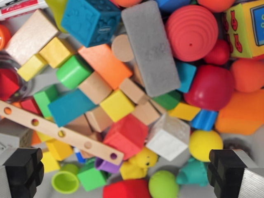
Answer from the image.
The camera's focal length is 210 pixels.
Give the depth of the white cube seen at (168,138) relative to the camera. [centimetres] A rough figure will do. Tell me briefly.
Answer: The camera is 35 centimetres from the white cube seen at (168,138).
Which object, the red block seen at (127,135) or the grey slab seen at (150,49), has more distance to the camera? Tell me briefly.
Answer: I think the red block.
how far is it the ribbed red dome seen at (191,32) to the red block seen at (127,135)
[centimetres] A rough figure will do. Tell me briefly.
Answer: They're about 19 centimetres apart.
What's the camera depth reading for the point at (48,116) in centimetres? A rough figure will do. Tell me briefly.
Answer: That's 37 centimetres.
